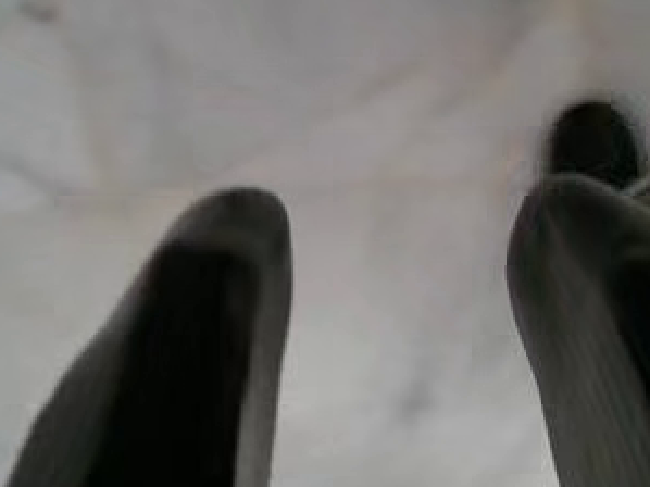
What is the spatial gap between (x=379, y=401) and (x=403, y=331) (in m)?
0.055

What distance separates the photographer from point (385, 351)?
65.5 centimetres

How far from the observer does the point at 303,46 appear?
0.629 metres

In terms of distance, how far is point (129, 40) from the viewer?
2.142ft

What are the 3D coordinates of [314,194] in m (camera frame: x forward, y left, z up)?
(0.647, 0.008, 0.037)

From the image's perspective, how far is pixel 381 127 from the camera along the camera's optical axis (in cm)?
62.9

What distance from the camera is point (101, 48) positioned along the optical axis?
2.165 feet

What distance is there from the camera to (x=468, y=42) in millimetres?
607

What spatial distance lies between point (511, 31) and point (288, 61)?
16.1 centimetres

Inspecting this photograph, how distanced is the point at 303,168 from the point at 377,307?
11.5 centimetres

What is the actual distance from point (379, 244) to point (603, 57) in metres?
0.204

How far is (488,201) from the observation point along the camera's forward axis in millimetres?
623

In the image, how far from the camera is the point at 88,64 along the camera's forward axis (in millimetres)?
665

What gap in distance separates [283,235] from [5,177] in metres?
0.661

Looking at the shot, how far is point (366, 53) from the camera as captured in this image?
2.039ft

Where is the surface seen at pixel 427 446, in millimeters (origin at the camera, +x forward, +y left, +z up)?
(658, -75, -147)

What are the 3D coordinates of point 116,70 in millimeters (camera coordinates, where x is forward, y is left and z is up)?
(660, 157, 131)

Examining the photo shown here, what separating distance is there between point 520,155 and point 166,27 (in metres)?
0.275
